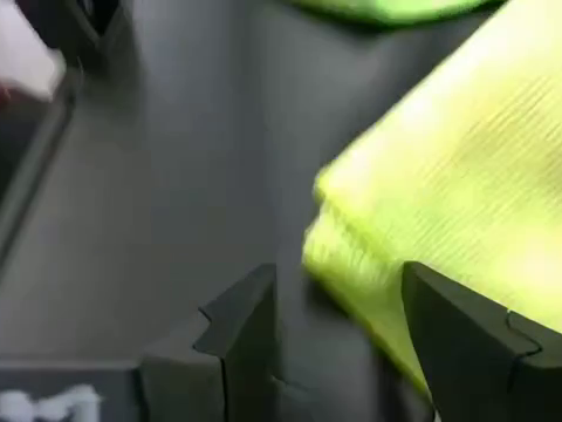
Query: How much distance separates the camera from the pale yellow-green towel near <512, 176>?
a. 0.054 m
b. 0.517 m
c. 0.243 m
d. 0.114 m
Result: d
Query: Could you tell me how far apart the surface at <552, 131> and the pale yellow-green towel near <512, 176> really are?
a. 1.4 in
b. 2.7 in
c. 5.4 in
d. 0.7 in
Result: d
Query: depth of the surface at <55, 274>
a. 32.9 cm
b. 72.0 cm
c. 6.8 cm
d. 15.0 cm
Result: d
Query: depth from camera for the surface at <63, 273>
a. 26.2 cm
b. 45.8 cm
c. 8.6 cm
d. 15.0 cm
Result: d
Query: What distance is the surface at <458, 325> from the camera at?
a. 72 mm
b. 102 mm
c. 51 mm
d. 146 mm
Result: a
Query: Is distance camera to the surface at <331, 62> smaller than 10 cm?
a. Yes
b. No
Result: b
